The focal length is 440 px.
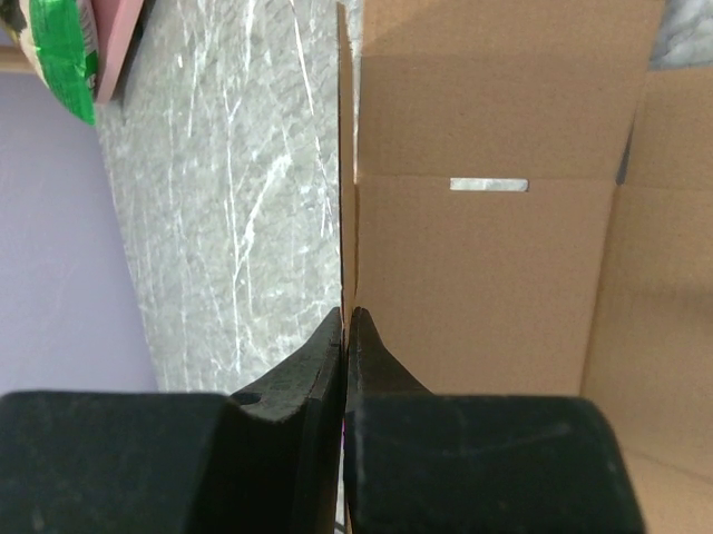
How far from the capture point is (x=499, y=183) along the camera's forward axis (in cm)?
18.5

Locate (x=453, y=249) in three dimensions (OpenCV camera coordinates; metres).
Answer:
(0.039, -0.007, 0.193)

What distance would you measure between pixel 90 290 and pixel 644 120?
73.3cm

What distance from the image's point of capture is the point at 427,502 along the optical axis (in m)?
0.029

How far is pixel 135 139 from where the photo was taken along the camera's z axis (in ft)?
1.764

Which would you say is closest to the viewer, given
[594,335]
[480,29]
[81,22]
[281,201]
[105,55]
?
[480,29]

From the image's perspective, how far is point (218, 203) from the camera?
16.24 inches

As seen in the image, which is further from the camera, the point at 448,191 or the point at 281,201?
the point at 281,201

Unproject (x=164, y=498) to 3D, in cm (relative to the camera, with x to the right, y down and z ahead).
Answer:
(-1.3, 1.6, 2.9)

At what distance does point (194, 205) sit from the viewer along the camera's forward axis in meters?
0.453

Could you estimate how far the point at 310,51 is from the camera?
0.922 feet

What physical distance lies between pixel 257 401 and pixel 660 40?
0.178 metres

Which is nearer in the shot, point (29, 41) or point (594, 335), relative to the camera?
point (594, 335)

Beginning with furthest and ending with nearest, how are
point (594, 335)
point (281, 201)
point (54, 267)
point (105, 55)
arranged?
point (54, 267) → point (105, 55) → point (281, 201) → point (594, 335)

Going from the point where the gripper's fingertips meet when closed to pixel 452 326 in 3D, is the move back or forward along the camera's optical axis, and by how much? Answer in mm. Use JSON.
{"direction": "forward", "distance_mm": 53}

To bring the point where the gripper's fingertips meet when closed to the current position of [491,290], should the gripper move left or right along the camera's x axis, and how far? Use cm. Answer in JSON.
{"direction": "right", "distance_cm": 6.2}

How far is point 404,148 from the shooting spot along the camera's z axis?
0.183 metres

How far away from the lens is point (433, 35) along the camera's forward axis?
0.563 feet

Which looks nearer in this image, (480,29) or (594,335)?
(480,29)

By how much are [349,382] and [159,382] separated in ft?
2.272

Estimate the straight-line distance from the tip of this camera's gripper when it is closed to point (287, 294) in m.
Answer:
0.218

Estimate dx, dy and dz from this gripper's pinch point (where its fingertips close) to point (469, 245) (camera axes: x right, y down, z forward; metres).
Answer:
(0.051, -0.027, 0.043)

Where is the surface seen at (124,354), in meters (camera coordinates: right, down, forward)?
(-0.383, 0.143, 0.692)

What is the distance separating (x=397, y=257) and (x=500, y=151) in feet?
0.203

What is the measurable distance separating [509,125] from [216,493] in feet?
0.581

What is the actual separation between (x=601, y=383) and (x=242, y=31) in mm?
332

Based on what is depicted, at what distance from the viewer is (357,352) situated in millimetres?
101
